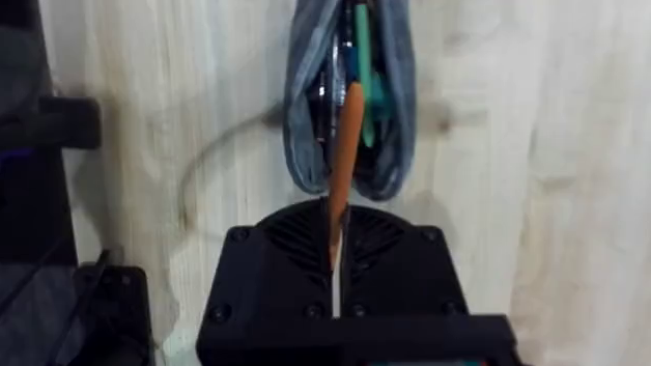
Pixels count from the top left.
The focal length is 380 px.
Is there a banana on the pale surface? No, there isn't.
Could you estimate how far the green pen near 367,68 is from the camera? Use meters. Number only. 0.310
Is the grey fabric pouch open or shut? Open
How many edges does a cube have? A cube has 12 edges.
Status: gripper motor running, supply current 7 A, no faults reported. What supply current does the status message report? The reported supply current is 7 A.
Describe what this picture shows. A black gripper holds a slim orange object over an open grey pouch with pens and other items inside, on a pale wood-grain surface.
